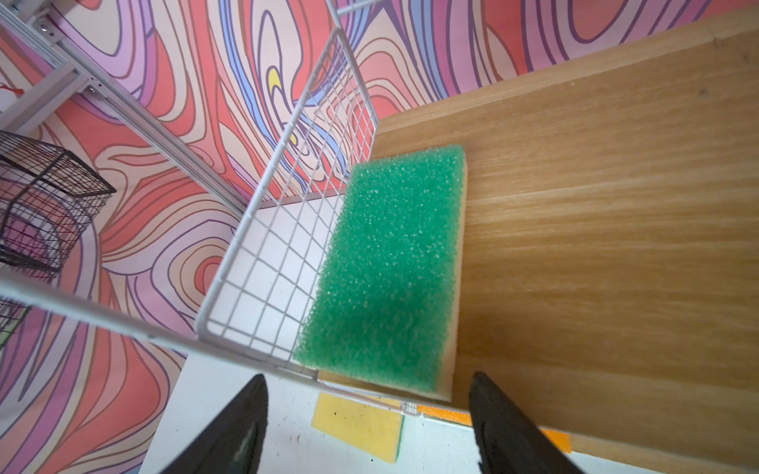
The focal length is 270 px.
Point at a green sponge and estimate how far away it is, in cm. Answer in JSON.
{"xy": [378, 334], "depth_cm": 11.0}
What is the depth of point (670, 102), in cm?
12.6
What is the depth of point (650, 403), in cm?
8.2
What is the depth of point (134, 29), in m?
0.415
